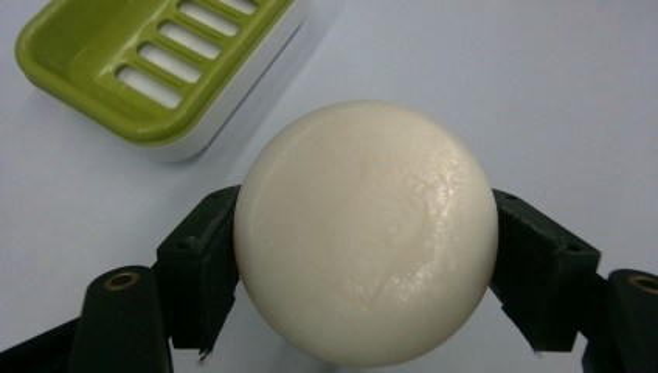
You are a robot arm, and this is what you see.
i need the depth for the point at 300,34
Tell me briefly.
7.9 in from the camera.

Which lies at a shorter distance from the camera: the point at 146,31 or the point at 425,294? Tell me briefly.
The point at 425,294, by the look of it.

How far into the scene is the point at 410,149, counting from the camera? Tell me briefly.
Roughly 3.1 in.

